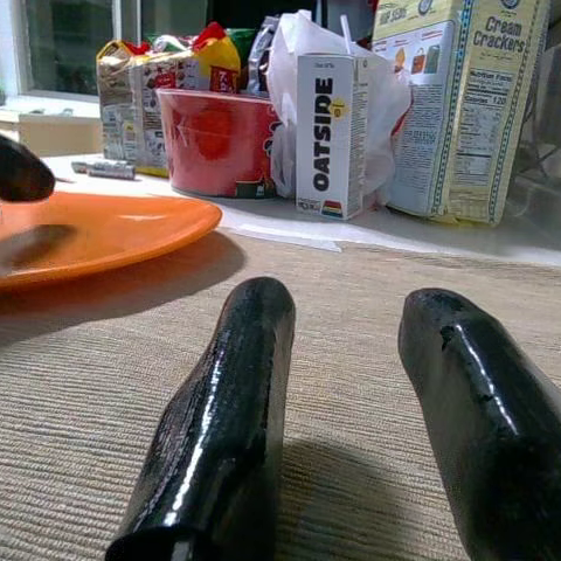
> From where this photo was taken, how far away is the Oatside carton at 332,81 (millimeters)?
Roughly 335 mm
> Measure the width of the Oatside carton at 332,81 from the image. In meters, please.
Roughly 0.052 m
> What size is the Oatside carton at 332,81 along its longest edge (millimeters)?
Roughly 114 mm
